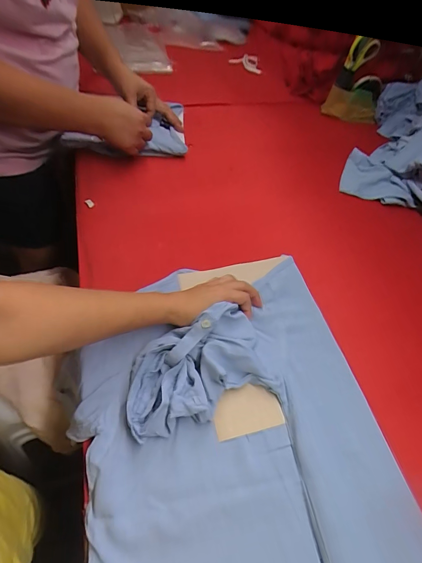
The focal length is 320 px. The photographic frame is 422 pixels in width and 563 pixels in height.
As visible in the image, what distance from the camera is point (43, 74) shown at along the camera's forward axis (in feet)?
1.987

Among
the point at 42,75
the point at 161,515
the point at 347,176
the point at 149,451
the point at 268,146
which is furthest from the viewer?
the point at 268,146

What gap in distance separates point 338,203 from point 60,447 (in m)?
0.733

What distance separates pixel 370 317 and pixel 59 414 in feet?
1.878

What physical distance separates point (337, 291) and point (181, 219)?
0.317 meters

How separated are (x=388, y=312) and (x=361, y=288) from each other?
59 mm

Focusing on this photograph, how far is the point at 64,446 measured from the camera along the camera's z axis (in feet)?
2.015

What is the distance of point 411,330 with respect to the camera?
1.765ft

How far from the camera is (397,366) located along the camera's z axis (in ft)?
1.628

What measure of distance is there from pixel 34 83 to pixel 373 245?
26.09 inches

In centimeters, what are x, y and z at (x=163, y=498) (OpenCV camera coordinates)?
(-5.2, 23.5, 35.1)

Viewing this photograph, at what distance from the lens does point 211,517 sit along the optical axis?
34.0cm

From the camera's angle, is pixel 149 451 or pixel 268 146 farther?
pixel 268 146

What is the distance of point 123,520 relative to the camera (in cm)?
33.1

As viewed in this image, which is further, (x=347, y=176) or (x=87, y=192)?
(x=347, y=176)

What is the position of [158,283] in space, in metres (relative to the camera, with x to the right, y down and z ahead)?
(-0.085, 0.003, 0.518)

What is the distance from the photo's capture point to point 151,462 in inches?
14.58

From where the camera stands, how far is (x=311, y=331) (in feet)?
1.569

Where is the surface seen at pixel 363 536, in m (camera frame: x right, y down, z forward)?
(0.161, 0.269, 0.340)

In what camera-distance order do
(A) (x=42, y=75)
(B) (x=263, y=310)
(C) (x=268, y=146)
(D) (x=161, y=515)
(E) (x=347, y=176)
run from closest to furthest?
(D) (x=161, y=515)
(B) (x=263, y=310)
(A) (x=42, y=75)
(E) (x=347, y=176)
(C) (x=268, y=146)

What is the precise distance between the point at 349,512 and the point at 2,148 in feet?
2.747

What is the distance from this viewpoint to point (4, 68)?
525mm

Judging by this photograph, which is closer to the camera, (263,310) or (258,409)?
(258,409)
